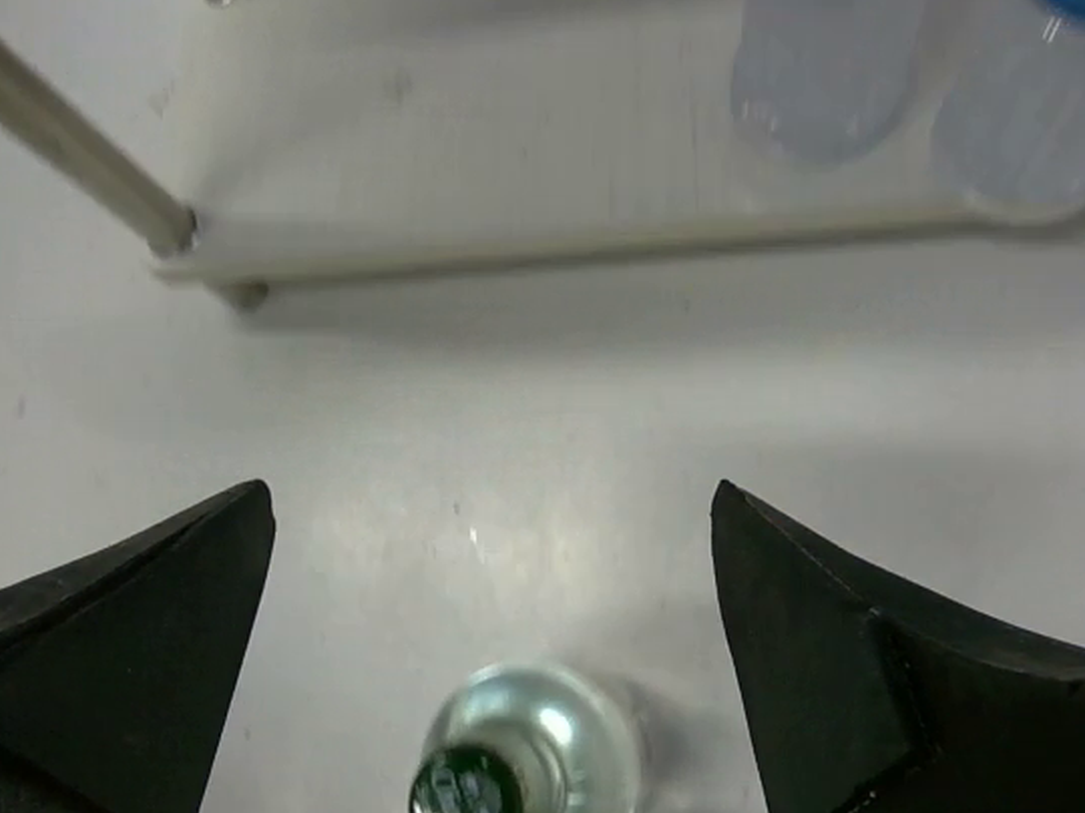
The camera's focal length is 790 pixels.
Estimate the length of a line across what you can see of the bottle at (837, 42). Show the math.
Real size ≈ 5.9 cm
Opposite edges: (741, 34), (915, 49)
Size in the image = √((915 − 741)² + (49 − 34)²) = 175 px
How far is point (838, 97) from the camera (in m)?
0.28
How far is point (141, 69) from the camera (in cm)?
52.3
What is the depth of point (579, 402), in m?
0.38
